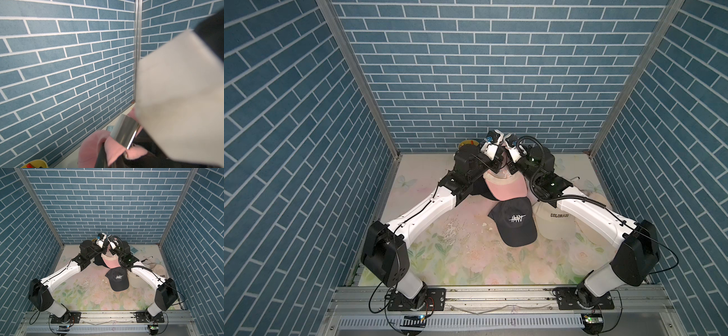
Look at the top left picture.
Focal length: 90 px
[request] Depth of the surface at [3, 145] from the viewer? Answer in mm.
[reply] 303
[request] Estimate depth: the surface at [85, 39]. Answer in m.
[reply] 0.430
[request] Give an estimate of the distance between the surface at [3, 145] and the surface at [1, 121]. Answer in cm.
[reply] 8.9
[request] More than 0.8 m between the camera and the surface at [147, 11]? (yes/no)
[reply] no
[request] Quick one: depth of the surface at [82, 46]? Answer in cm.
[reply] 42.7
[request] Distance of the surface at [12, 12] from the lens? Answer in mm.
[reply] 269
